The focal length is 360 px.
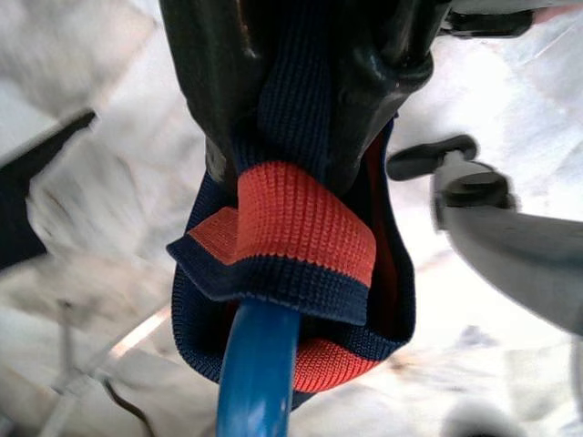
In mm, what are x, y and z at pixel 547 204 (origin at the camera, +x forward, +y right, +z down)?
(775, 553, -48)

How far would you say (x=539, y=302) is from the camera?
23.9 cm

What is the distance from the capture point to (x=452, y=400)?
107.4cm

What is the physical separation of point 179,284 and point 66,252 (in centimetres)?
98.4

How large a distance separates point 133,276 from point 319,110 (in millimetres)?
984

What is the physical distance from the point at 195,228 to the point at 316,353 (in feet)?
0.14

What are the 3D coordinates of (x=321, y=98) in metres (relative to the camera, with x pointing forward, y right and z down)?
(0.057, 0.005, -0.020)

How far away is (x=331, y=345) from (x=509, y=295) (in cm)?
24.8

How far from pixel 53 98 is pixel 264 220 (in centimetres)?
92.7

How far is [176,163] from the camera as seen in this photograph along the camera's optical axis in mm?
821

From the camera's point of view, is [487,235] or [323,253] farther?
[487,235]

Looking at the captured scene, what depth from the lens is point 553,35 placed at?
2.088ft

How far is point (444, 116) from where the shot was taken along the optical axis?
0.71m

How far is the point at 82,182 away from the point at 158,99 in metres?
0.28

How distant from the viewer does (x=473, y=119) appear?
0.71 meters

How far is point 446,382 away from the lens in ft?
3.42

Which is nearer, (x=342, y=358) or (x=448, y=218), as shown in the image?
(x=342, y=358)

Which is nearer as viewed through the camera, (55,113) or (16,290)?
(55,113)

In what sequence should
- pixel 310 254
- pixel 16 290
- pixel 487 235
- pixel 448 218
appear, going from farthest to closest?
pixel 16 290
pixel 448 218
pixel 487 235
pixel 310 254

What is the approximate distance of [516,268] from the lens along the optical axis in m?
0.26

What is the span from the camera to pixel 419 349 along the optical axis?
3.248ft

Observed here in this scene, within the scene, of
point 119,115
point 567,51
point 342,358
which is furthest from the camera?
point 119,115

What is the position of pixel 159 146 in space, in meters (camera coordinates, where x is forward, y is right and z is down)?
(0.807, -0.290, -0.178)
